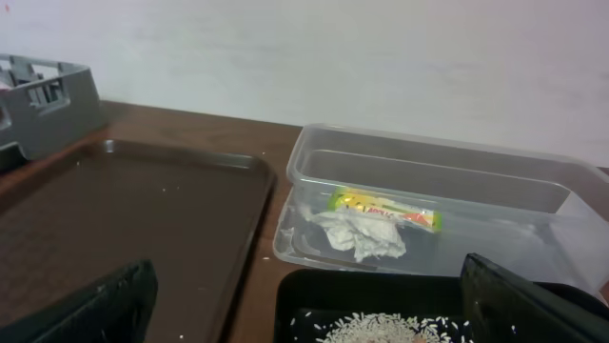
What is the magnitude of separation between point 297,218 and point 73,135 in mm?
419

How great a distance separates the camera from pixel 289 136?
0.579m

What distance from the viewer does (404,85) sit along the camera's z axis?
1.791ft

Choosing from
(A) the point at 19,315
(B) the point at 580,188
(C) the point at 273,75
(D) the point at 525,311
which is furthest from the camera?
(C) the point at 273,75

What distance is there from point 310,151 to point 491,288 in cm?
29.5

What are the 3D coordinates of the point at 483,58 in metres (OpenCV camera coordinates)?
(0.300, -0.184, 0.504)

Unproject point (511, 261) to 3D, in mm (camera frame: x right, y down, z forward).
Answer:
(234, 102, 341)

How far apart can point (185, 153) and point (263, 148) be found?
127mm

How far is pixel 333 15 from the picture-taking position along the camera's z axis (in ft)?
1.678

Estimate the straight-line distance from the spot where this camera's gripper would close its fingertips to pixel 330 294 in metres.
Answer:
0.204

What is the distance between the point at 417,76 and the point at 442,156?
0.236 meters

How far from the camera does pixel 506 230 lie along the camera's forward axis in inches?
14.93

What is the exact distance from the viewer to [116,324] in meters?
0.081

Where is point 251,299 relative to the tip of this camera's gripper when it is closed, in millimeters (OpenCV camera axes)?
(-45, 82, 184)

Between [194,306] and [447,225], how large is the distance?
299 mm

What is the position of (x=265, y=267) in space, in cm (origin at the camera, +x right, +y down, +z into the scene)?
(-3.7, 9.8, 31.3)

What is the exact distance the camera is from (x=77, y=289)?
270 mm

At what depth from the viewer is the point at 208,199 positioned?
1.299 ft

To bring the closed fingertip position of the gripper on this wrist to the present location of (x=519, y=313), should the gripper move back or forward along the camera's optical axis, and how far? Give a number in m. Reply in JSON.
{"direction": "back", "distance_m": 0.028}

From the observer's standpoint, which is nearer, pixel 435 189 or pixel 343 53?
pixel 435 189

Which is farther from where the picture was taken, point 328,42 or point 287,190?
point 328,42

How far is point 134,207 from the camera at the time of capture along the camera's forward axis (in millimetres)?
371

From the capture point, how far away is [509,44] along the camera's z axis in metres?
0.487

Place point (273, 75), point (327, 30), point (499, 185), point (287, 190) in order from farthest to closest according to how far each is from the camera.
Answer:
1. point (273, 75)
2. point (327, 30)
3. point (287, 190)
4. point (499, 185)

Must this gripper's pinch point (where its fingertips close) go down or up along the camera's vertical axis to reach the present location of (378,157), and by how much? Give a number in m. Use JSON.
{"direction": "up", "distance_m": 0.050}

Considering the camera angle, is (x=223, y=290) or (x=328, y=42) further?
(x=328, y=42)

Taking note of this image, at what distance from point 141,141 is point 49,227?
0.721 ft
